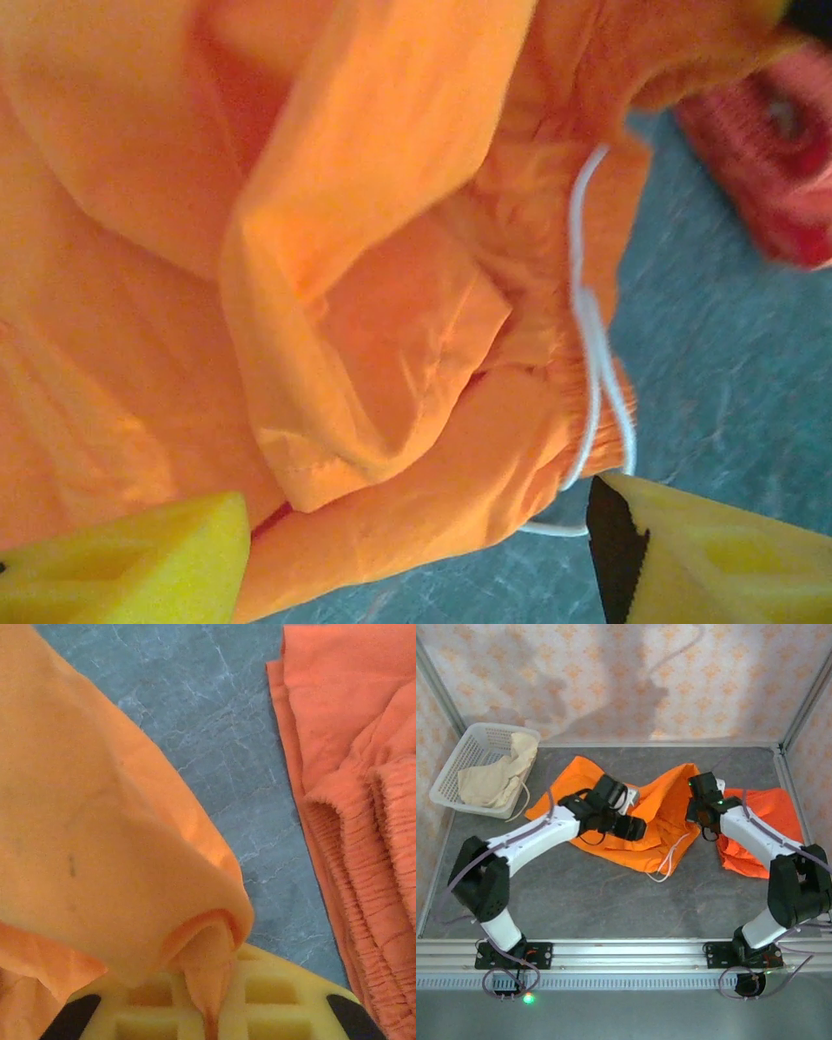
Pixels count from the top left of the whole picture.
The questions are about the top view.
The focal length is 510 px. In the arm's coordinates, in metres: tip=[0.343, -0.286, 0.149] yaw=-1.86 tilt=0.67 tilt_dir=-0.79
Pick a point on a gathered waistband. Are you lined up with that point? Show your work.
Gathered waistband: pixel (572, 429)
Going straight down, the gripper lands at: (329, 447)
Offset right in the picture ~ 0.104 m
Offset up in the picture ~ 0.001 m
Picture right, in the arm's axes = (cos(yaw), sin(yaw)) = (cos(-1.86), sin(-1.86)) = (-0.285, -0.958)
Picture up, in the arm's axes = (-sin(yaw), cos(yaw)) = (0.958, -0.285)
Move = offset right * picture right + offset up * picture up = 0.104 * (-0.285, -0.958) + 0.001 * (0.958, -0.285) = (-0.029, -0.100) m
Target = tip + move = (0.343, -0.286) + (-0.029, -0.100) = (0.314, -0.386) m
Distance to move = sqrt((-0.029)**2 + (-0.100)**2) = 0.104 m
Lined up (within 0.02 m)? 0.104 >= 0.02, so no
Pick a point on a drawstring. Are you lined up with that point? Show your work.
Drawstring: pixel (592, 338)
Going straight down, the gripper lands at: (329, 447)
Offset right in the picture ~ 0.113 m
Offset up in the picture ~ 0.039 m
Picture right, in the arm's axes = (cos(yaw), sin(yaw)) = (cos(-1.86), sin(-1.86)) = (-0.285, -0.958)
Picture up, in the arm's axes = (-sin(yaw), cos(yaw)) = (0.958, -0.285)
Move = offset right * picture right + offset up * picture up = 0.113 * (-0.285, -0.958) + 0.039 * (0.958, -0.285) = (0.005, -0.119) m
Target = tip + move = (0.343, -0.286) + (0.005, -0.119) = (0.348, -0.405) m
Distance to move = sqrt(0.005**2 + (-0.119)**2) = 0.119 m
Lined up (within 0.02 m)? 0.119 >= 0.02, so no
